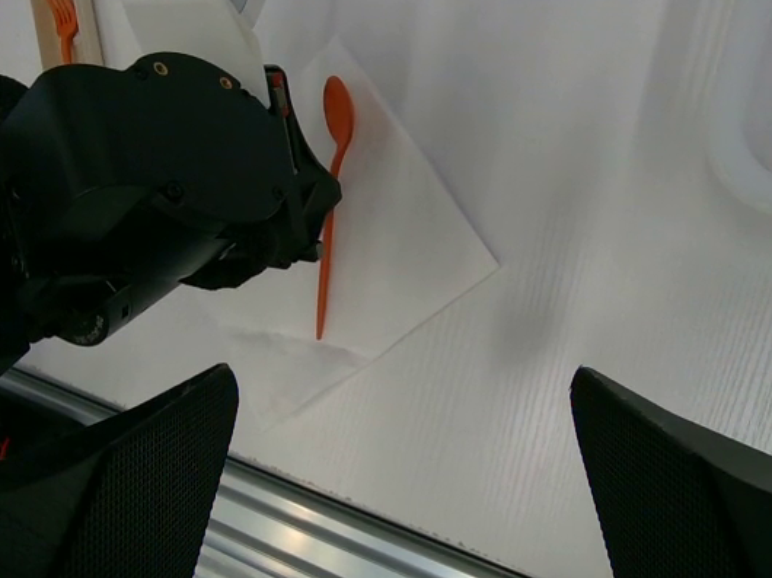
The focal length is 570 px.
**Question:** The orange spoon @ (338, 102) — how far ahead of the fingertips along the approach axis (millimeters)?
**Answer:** The orange spoon @ (338, 102) is 271 mm ahead.

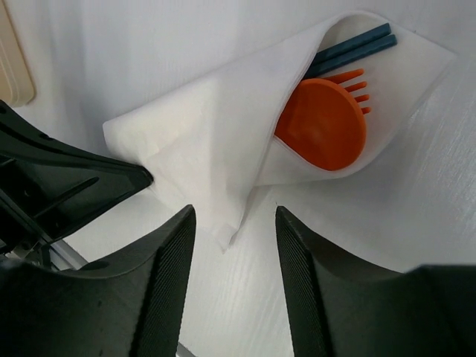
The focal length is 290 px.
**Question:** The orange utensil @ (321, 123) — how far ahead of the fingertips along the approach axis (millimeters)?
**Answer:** The orange utensil @ (321, 123) is 19 mm ahead.

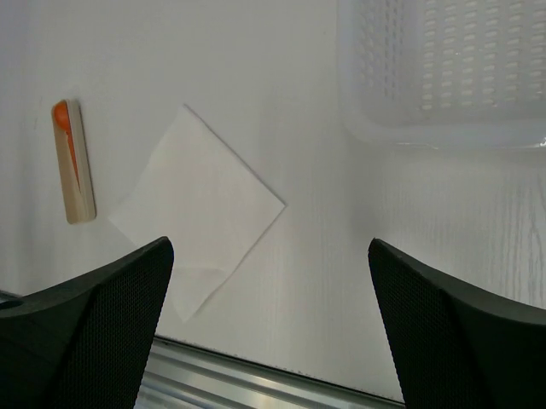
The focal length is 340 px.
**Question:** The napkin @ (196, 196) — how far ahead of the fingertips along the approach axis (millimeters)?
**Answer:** The napkin @ (196, 196) is 197 mm ahead.

